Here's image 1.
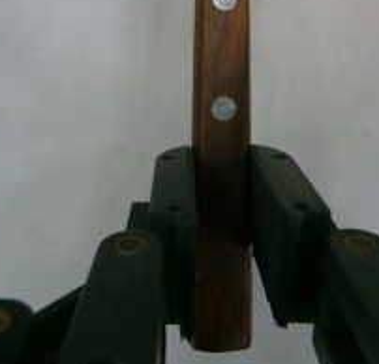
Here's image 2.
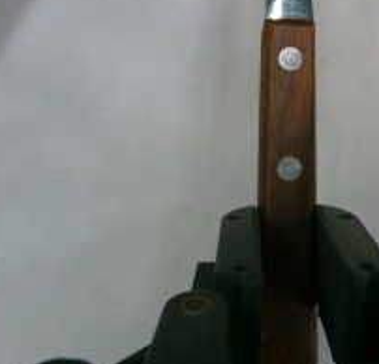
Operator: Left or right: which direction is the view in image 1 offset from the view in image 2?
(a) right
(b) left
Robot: (a)
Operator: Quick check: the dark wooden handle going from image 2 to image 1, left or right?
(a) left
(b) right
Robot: (a)
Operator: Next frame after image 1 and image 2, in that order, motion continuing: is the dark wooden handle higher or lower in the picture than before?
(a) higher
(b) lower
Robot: (b)
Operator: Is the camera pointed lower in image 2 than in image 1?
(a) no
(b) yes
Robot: (a)
